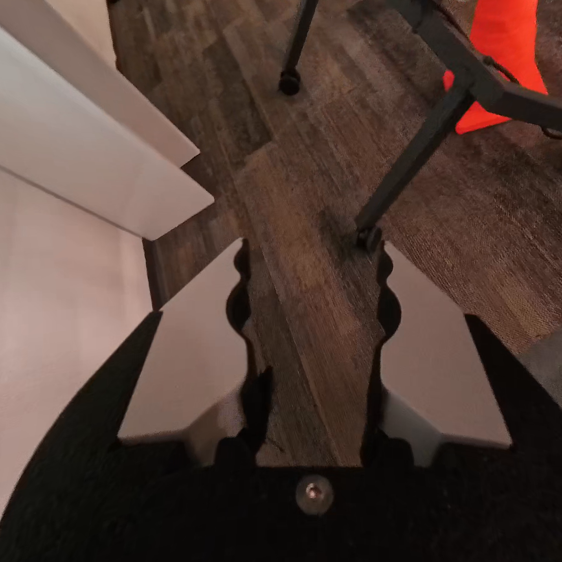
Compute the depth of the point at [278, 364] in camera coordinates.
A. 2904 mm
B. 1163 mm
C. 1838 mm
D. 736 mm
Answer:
B
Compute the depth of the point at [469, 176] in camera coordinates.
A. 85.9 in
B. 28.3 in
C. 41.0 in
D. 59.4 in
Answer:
C
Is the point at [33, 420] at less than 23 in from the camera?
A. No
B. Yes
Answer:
A
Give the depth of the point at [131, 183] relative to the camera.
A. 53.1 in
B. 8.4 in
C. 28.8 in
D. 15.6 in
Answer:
A
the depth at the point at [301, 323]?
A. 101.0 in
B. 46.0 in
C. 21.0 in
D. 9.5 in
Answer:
B
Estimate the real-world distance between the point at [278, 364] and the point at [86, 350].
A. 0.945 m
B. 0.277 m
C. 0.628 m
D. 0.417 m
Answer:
C
